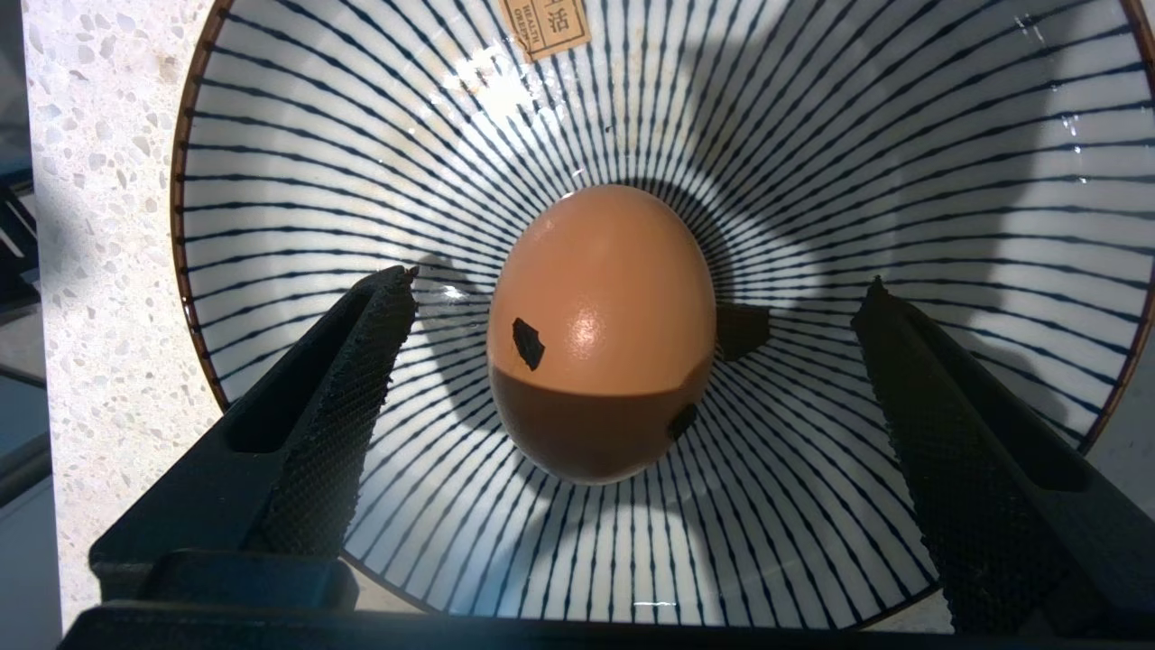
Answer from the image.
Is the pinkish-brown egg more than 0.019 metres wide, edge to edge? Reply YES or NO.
YES
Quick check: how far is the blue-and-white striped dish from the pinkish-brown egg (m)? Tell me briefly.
Roughly 0.064 metres.
